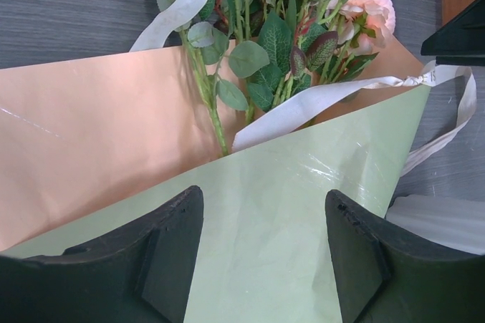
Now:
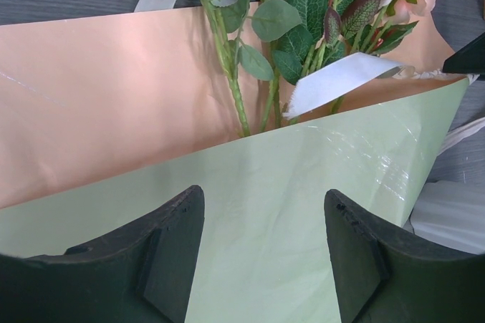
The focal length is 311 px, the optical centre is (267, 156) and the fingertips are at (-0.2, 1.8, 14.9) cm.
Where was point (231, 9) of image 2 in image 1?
[212, 47]
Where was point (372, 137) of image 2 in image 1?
[336, 150]
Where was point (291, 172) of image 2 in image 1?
[264, 188]
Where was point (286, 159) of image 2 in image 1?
[259, 178]
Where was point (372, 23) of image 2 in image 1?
[338, 54]
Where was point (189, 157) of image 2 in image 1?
[176, 178]
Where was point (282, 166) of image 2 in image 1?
[256, 184]
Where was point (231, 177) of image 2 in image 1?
[211, 195]
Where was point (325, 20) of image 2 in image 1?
[291, 57]
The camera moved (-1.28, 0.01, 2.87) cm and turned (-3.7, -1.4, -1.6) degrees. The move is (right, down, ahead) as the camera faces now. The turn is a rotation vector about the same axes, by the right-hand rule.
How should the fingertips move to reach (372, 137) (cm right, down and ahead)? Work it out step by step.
In image 1: (336, 150)
Lens distortion: small
Without the rotation = (336, 150) rotated by (3.7, 1.4, 1.6) degrees = (345, 132)
Shift in x = 345 - 372 = -27 px
Pixels from centre = 345 - 267 = 78 px
Depth = (focal length · move right - pixels from centre · move ahead) / shift = (311 · (-1.28) - 78 · 2.87) / (-27) = (-398.08 - 223.86) / (-27) = -621.94 / (-27) = 23.0 cm
Right of the camera = (x - centre x) · depth / focal length = (372 - 267) · 23.0 / 311 = 7.8 cm
Down from the camera = (y - centre y) · depth / focal length = (137 - 156) · 23.0 / 311 = -1.4 cm
From the fingertips = (right, down, depth) - fingertips = (7.8, -1.4, 23.0) - (-0.2, 1.8, 14.9) = (8.0, -3.2, 8.1) cm
Between the fingers? no
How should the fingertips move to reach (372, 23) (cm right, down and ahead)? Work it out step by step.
In image 1: (338, 54)
Lens distortion: small
Without the rotation = (338, 54) rotated by (3.7, 1.4, 1.6) degrees = (351, 33)
Shift in x = 351 - 372 = -21 px
Pixels from centre = 351 - 267 = 84 px
Depth = (focal length · move right - pixels from centre · move ahead) / shift = (311 · (-1.28) - 84 · 2.87) / (-21) = (-398.08 - 241.08) / (-21) = -639.16 / (-21) = 30.4 cm
Right of the camera = (x - centre x) · depth / focal length = (372 - 267) · 30.4 / 311 = 10.3 cm
Down from the camera = (y - centre y) · depth / focal length = (23 - 156) · 30.4 / 311 = -13.0 cm
From the fingertips = (right, down, depth) - fingertips = (10.3, -13.0, 30.4) - (-0.2, 1.8, 14.9) = (10.5, -14.8, 15.5) cm
Between the fingers? no
